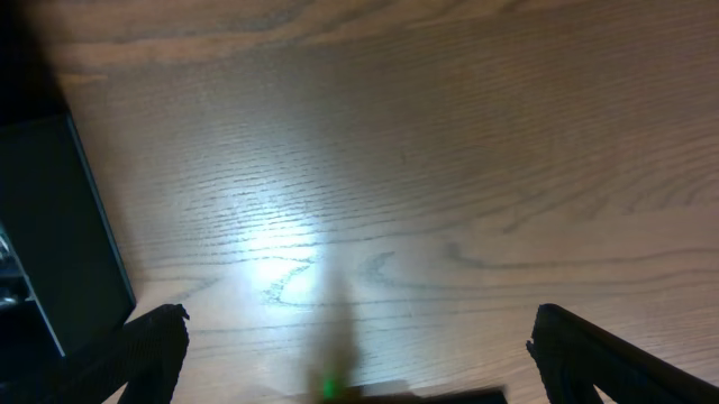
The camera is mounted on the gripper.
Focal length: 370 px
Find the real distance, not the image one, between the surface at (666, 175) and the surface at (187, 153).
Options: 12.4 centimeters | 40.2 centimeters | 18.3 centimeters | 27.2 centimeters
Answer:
40.2 centimeters
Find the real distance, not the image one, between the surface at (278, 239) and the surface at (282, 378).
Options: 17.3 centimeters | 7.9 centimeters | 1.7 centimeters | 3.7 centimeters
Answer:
17.3 centimeters
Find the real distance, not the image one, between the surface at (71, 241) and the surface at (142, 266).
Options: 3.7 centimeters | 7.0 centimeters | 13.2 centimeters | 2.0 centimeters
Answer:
7.0 centimeters
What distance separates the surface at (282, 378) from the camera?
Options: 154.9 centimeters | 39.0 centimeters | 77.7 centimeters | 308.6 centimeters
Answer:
39.0 centimeters
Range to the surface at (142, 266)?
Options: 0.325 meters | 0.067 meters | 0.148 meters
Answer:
0.325 meters
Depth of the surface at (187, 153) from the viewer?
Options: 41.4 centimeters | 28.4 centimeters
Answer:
28.4 centimeters
